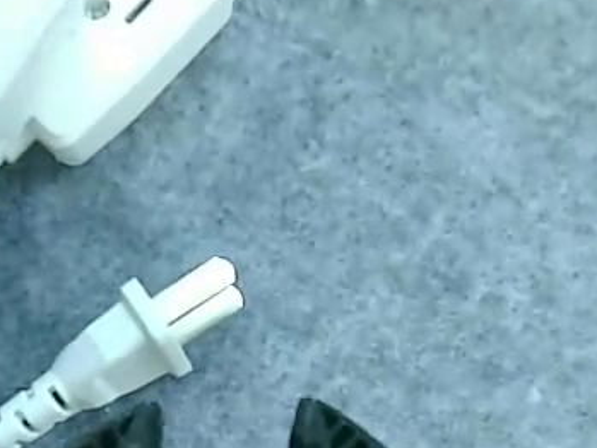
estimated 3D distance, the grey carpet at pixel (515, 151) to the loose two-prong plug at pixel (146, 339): 8.7 cm
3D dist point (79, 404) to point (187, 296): 2.8 cm
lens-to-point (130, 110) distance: 14.8 cm
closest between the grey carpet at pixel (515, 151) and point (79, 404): point (79, 404)
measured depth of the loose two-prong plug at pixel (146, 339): 13.6 cm
